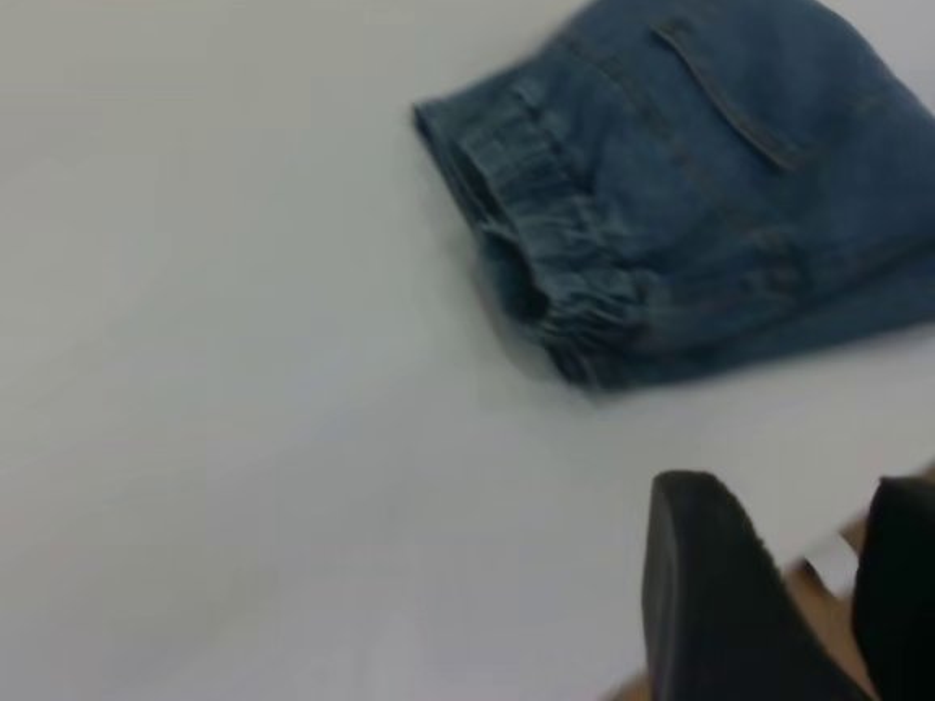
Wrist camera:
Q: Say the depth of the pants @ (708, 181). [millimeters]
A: In this image, the depth of the pants @ (708, 181) is roughly 510 millimeters.
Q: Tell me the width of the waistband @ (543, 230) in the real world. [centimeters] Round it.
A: Measured across, the waistband @ (543, 230) comes to 6 centimeters.
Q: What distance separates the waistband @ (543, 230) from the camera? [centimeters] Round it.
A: From the lens, the waistband @ (543, 230) is about 49 centimeters away.
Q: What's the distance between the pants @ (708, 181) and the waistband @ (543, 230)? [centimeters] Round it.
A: The segment joining the pants @ (708, 181) and the waistband @ (543, 230) has a length of 9 centimeters.
